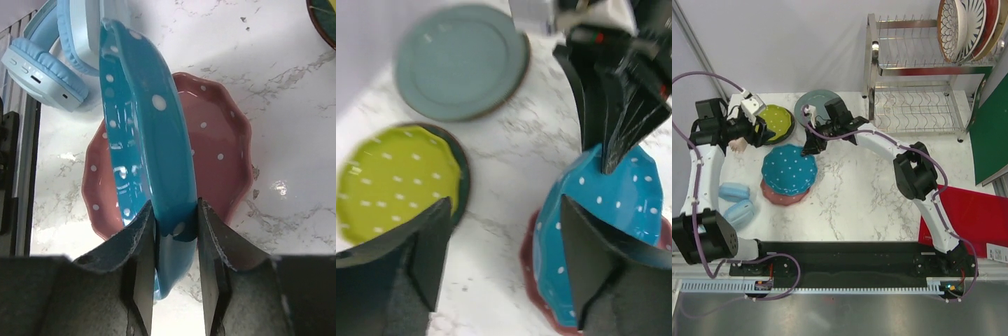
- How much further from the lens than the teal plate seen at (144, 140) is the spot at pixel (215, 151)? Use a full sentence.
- The spot at pixel (215, 151) is farther from the camera than the teal plate seen at (144, 140) by 14.6 cm.
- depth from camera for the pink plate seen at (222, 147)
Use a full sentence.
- The pink plate seen at (222, 147) has a depth from the camera of 26.1 cm.
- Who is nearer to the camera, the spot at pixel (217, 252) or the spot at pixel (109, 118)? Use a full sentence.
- Between the spot at pixel (217, 252) and the spot at pixel (109, 118), the one more in the foreground is the spot at pixel (217, 252).
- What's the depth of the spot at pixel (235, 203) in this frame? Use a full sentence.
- The z-distance from the camera to the spot at pixel (235, 203) is 22.8 cm.
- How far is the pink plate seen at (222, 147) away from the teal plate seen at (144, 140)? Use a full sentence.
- The distance separating the pink plate seen at (222, 147) and the teal plate seen at (144, 140) is roughly 15.6 cm.
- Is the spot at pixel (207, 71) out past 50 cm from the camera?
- Nope
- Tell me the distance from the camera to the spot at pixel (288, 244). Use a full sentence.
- The spot at pixel (288, 244) is at a depth of 22.1 cm.
